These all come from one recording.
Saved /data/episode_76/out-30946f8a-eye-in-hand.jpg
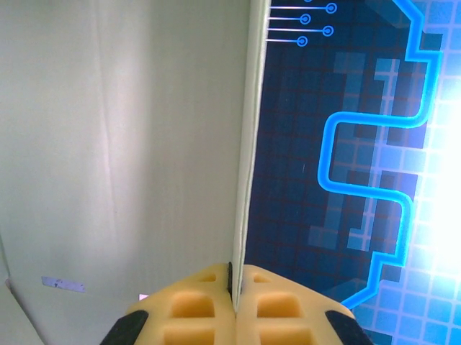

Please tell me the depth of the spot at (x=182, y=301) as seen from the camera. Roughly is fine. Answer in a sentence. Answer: Along the camera's viewing axis, the spot at (x=182, y=301) is 7cm out.
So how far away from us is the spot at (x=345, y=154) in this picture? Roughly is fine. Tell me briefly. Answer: The spot at (x=345, y=154) sits 46cm from the camera.
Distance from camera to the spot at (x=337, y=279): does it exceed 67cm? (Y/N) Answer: N
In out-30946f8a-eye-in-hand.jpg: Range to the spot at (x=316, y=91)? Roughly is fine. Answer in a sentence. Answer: Looking through the camera, the spot at (x=316, y=91) is about 47cm away.
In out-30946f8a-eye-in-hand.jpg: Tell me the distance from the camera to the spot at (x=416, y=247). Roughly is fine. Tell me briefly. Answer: The spot at (x=416, y=247) is at a depth of 44cm.
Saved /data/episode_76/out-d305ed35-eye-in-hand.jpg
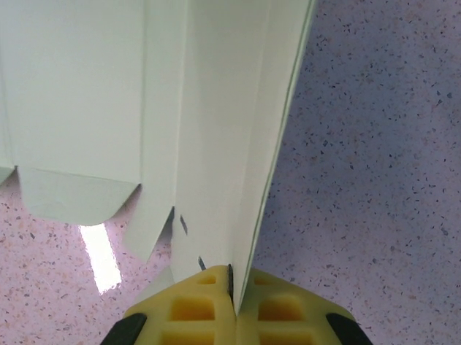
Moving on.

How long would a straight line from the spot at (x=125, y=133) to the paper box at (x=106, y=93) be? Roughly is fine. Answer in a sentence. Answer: The real-world distance between the spot at (x=125, y=133) and the paper box at (x=106, y=93) is approximately 3cm.
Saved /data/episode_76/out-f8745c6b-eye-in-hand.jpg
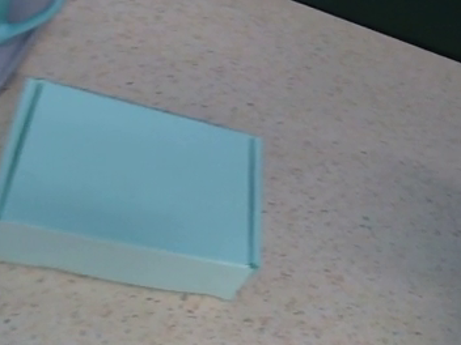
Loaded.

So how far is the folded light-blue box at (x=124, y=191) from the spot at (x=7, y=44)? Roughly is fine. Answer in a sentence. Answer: From the folded light-blue box at (x=124, y=191) to the spot at (x=7, y=44) it is 16cm.
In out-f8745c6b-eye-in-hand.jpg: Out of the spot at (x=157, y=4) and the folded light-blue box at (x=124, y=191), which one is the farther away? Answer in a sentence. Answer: Checking the spot at (x=157, y=4) against the folded light-blue box at (x=124, y=191), the farther from the camera turns out to be the spot at (x=157, y=4).
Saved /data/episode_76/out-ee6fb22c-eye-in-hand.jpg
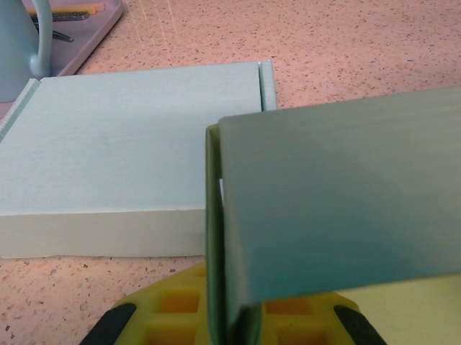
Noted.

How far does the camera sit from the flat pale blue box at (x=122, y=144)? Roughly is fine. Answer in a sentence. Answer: The photo places the flat pale blue box at (x=122, y=144) at a depth of 14cm.
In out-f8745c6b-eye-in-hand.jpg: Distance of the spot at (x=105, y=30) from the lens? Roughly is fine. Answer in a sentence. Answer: The distance from the camera to the spot at (x=105, y=30) is 42cm.
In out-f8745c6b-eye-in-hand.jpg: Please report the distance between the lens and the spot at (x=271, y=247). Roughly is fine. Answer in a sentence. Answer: Looking through the camera, the spot at (x=271, y=247) is about 36cm away.
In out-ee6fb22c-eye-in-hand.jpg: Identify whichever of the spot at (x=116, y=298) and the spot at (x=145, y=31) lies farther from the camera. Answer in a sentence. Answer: As for the spot at (x=116, y=298) and the spot at (x=145, y=31), the farther away is the spot at (x=145, y=31).
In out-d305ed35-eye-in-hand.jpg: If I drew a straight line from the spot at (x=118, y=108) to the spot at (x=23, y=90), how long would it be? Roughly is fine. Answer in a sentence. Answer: The 3D distance between the spot at (x=118, y=108) and the spot at (x=23, y=90) comes to 6cm.
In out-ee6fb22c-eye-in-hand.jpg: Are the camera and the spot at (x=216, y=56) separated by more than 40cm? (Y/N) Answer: N
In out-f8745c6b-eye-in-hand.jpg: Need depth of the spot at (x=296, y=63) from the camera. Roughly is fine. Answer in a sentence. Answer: Along the camera's viewing axis, the spot at (x=296, y=63) is 49cm out.
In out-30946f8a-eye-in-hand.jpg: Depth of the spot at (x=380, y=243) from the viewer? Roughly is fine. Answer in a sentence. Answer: The distance from the camera to the spot at (x=380, y=243) is 45cm.
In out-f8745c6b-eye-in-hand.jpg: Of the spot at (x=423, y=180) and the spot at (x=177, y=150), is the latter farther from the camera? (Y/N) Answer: N
